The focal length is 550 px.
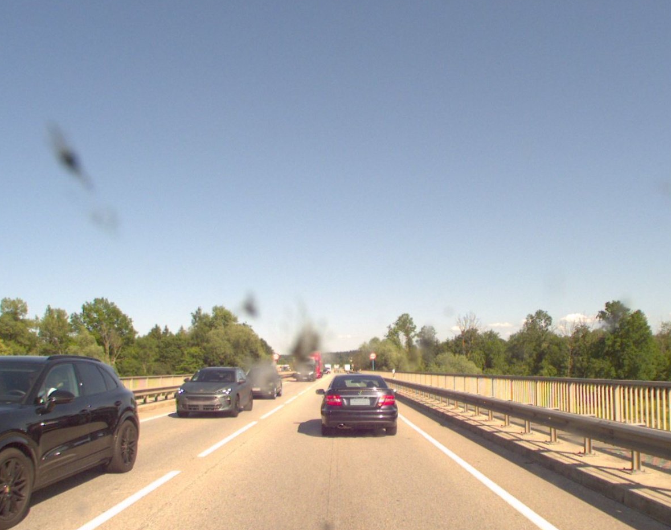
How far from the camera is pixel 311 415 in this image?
18232 mm

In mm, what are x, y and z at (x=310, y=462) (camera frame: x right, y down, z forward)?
(-433, 3176, 8611)

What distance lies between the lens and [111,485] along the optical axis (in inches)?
276

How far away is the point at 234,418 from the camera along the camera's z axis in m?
16.9

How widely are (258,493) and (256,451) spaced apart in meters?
3.65

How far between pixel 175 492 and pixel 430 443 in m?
5.92

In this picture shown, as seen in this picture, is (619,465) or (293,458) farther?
(293,458)

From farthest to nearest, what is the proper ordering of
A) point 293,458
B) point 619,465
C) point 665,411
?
point 293,458 > point 665,411 > point 619,465

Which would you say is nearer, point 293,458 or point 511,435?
point 293,458

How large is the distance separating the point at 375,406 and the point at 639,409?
4.69m

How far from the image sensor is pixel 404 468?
8.07 metres

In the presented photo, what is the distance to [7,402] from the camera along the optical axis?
5775mm

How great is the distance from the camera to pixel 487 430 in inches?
462

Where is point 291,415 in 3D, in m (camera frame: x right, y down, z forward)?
(-1.51, 5.02, 18.00)

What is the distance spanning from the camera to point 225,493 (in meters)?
6.42

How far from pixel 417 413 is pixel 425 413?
0.26 metres

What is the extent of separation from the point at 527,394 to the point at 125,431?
1007cm

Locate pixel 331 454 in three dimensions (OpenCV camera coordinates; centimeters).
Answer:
(-9, 339, 962)

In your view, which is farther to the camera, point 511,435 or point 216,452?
point 511,435

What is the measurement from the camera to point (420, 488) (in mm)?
6633

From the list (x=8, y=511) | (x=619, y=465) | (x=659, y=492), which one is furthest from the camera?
(x=619, y=465)

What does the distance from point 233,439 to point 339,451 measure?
2963 mm

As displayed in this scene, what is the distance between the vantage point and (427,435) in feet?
40.0
